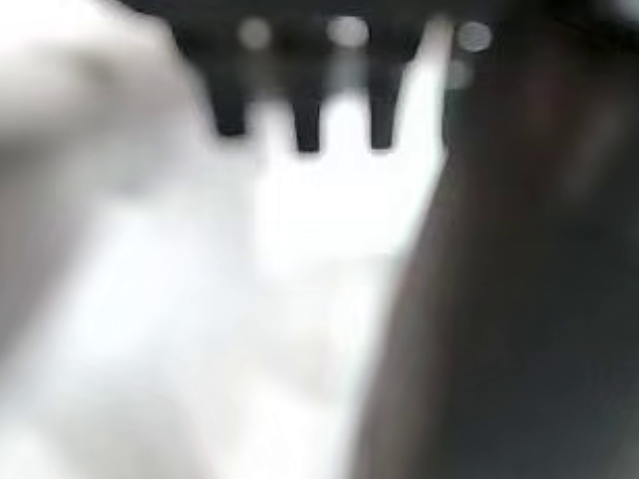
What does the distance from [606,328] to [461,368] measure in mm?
19

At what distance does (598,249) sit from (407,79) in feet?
0.257

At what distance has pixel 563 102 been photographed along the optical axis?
0.051 meters

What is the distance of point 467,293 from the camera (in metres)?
0.064

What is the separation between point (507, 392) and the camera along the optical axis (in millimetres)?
66

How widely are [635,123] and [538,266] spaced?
1.5cm

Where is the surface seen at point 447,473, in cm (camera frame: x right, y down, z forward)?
(1.6, 3.0, 8.1)

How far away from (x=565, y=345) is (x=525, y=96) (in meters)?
0.023

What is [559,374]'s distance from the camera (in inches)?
2.35

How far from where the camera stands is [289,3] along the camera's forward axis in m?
0.063

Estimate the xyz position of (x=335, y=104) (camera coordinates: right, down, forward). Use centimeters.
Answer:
(0.3, -2.8, 13.0)

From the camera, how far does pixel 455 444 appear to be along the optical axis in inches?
3.00

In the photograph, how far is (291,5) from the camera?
0.064 m

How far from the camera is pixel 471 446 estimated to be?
75 mm

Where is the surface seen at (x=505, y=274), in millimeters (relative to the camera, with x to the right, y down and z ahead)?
(17, 3, 58)

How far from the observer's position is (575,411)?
6.1cm

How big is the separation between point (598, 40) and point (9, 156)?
0.201 m
